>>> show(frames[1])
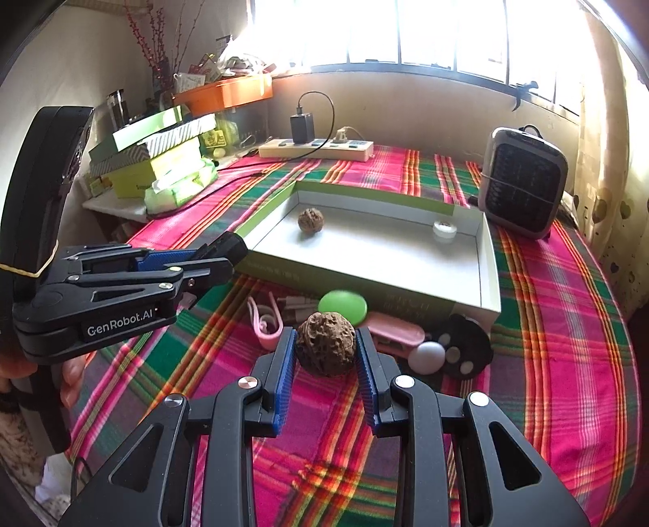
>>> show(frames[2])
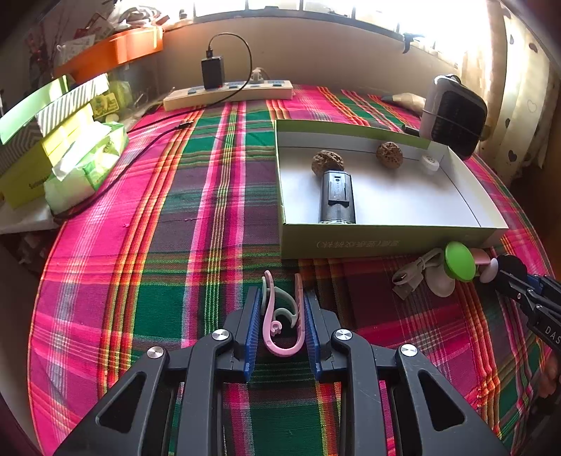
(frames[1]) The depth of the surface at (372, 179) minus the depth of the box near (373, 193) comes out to 4 in.
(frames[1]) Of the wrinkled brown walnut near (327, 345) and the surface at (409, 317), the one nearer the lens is the wrinkled brown walnut near (327, 345).
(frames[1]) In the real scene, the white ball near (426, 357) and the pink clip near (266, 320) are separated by 5 in, point to point.
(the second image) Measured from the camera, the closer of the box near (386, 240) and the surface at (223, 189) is the box near (386, 240).
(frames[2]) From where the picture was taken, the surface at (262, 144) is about 9 in away.
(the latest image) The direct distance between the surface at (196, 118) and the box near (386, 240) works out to 13 in.
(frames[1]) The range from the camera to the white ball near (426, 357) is 6 in.
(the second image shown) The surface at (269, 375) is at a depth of 4 in.
